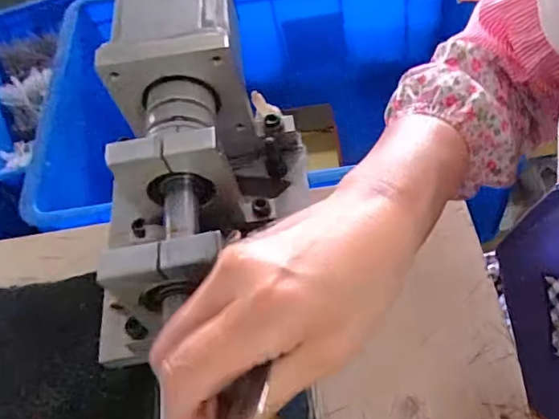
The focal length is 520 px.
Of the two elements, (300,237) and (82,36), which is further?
(82,36)

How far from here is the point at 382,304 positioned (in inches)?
8.69

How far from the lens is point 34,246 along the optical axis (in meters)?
0.50

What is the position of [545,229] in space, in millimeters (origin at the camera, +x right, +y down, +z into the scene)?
(128, 10, 235)

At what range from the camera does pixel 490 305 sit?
404 millimetres

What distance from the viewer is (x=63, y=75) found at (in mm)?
811

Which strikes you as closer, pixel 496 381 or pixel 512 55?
pixel 512 55

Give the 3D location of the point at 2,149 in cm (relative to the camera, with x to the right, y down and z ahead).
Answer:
(-62.7, -13.7, 130.9)

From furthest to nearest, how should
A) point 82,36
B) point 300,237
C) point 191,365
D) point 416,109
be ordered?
point 82,36
point 416,109
point 300,237
point 191,365

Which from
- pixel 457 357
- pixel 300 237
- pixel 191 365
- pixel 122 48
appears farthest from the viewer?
pixel 457 357

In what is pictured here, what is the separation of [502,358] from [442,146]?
20.1cm

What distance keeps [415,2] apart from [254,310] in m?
0.78

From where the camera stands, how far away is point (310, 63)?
0.94 m

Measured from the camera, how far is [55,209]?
2.126 ft

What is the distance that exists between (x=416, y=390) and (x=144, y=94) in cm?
28.3

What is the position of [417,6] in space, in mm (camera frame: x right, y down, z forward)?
(231, -337, 843)

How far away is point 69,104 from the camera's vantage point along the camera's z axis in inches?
30.60

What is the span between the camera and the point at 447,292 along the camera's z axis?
0.42m

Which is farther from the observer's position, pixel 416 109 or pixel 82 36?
pixel 82 36

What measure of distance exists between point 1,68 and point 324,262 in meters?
1.48

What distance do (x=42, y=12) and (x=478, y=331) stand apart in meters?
1.56

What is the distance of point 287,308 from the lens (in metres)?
0.20

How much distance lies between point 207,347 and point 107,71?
215 mm
